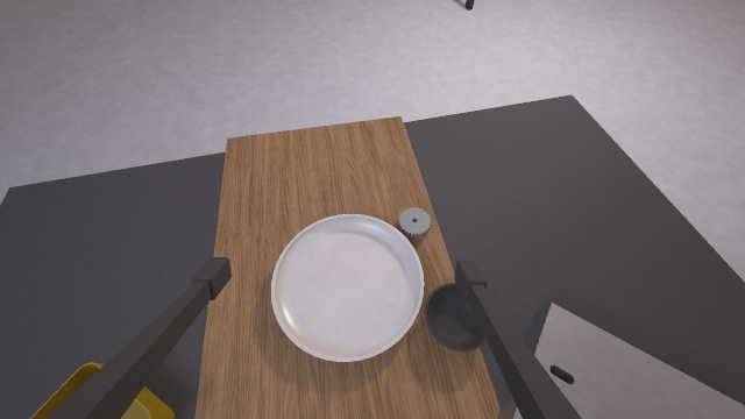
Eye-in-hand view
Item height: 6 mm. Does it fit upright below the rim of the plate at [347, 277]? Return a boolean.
True
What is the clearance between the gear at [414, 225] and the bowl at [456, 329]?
About 78 mm.
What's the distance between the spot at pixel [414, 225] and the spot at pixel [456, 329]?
About 144 mm.
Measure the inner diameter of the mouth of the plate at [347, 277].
About 183 mm.
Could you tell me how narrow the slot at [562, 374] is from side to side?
About 9 mm.
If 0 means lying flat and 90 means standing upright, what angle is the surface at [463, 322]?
About 0°.
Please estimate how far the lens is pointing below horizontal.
About 57°.
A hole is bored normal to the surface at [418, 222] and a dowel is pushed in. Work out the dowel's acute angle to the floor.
About 86°.
